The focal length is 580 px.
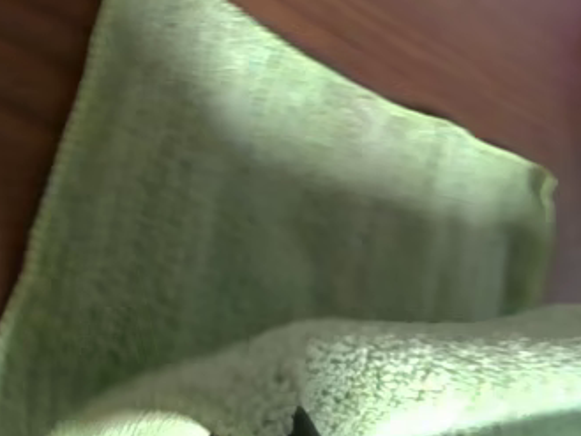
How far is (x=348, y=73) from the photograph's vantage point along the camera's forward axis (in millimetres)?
229

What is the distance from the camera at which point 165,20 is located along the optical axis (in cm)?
16.6

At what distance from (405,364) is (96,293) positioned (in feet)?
0.277

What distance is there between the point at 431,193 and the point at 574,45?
20.2cm

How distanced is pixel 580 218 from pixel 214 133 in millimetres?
352

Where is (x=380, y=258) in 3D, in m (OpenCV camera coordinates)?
(0.039, 0.018, 0.253)

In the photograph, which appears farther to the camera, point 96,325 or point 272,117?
point 272,117

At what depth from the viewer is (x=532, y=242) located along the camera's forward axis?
0.369 m

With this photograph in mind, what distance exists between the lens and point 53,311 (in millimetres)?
146

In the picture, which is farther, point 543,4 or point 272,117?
point 543,4

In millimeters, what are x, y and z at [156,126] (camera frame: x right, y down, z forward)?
(-39, -27, 166)

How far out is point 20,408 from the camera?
14.2 cm

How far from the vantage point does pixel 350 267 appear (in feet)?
0.779

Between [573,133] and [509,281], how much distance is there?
13.0cm

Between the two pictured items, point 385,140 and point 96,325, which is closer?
point 96,325

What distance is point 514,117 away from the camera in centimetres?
34.0

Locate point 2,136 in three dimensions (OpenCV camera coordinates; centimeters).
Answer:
(-7.0, -2.0, 13.6)

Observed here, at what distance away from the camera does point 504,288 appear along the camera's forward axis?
1.136 ft

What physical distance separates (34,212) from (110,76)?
0.042 m

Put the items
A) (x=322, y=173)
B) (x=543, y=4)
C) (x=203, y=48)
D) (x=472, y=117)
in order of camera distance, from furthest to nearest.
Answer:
(x=543, y=4)
(x=472, y=117)
(x=322, y=173)
(x=203, y=48)

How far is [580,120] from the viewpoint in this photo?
1.374ft

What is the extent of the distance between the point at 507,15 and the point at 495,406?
0.736 feet

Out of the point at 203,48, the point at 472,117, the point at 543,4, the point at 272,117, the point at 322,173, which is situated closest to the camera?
the point at 203,48
